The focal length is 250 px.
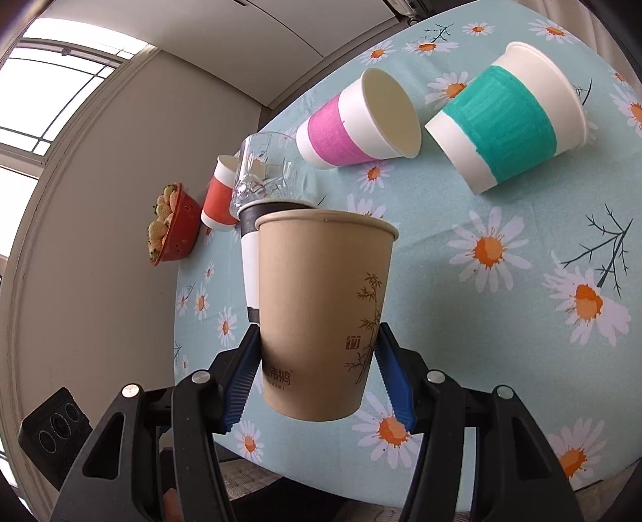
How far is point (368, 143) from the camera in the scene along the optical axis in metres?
0.150

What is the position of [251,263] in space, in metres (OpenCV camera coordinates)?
(-0.052, 0.002, 0.183)

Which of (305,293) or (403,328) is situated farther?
(403,328)

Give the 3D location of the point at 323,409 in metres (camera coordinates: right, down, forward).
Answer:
(0.001, 0.062, 0.092)

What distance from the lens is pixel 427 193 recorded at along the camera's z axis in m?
0.166

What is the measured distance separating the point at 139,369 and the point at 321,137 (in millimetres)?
770

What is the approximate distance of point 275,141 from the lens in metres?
0.231

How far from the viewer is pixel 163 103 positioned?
2.703 ft

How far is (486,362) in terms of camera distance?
0.113 meters

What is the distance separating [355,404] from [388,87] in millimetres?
200

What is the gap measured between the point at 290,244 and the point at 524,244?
13.5 centimetres

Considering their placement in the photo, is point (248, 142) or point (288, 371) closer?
point (288, 371)

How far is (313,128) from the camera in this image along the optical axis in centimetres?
18.0

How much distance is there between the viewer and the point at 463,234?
142 millimetres

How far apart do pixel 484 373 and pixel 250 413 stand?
0.778ft

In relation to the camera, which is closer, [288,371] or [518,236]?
[288,371]

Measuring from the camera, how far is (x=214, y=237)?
400 mm

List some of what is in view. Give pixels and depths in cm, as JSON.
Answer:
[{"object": "tan paper cup", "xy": [320, 315], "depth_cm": 9.0}]
